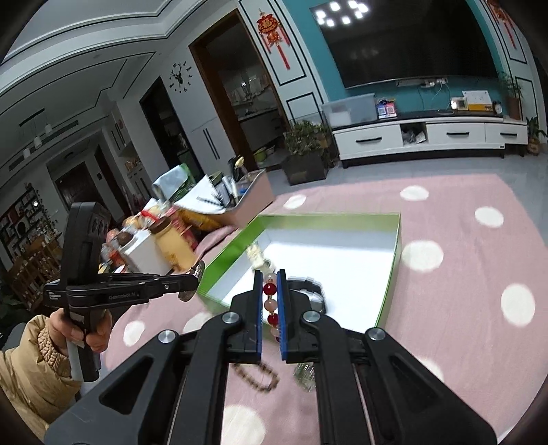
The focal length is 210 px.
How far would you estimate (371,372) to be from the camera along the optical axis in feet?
0.16

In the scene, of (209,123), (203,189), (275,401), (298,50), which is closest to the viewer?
(275,401)

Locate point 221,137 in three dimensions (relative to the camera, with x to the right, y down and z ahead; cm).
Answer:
(-67.7, -116.4, 265.9)

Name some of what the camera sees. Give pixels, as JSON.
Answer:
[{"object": "brown bead bracelet", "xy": [264, 377]}]

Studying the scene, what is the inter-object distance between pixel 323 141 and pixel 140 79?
10.396ft

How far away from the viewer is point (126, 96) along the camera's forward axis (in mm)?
2622

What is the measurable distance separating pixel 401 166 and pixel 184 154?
3.86m

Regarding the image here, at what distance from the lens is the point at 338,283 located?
11.72 inches

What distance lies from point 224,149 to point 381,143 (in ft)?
6.70

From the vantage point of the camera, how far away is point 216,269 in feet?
1.15

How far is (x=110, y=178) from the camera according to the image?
384.8 centimetres

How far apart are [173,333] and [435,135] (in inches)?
76.07

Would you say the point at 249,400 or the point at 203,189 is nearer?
the point at 249,400

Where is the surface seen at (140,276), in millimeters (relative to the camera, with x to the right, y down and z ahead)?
(-162, 67, 219)

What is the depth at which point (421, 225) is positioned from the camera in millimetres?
317

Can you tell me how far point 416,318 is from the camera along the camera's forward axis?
0.634 ft

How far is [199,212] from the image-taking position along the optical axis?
0.53m

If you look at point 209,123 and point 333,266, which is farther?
point 209,123
